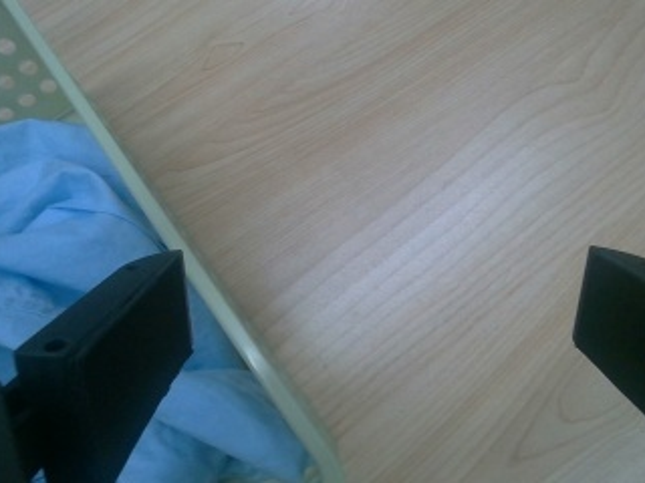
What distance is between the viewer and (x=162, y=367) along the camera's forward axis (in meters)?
0.084

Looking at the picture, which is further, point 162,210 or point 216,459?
point 216,459

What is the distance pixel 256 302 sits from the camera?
232 millimetres

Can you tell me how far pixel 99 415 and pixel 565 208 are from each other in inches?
9.24

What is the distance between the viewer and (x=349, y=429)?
0.208 meters

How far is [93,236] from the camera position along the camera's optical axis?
171 mm

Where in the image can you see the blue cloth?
(13,224)

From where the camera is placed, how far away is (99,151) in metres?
0.216

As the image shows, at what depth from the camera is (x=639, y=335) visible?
7.8 centimetres

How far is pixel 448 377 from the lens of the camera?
210mm

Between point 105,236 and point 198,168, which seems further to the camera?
point 198,168

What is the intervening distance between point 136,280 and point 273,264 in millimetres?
158

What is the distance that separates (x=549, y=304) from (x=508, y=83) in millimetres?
132

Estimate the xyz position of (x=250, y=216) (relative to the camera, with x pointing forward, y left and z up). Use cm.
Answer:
(24.8, 4.0, 1.4)

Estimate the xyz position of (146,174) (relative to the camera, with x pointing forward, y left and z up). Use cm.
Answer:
(26.4, 10.6, 4.1)

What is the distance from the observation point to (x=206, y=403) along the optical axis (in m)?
0.152
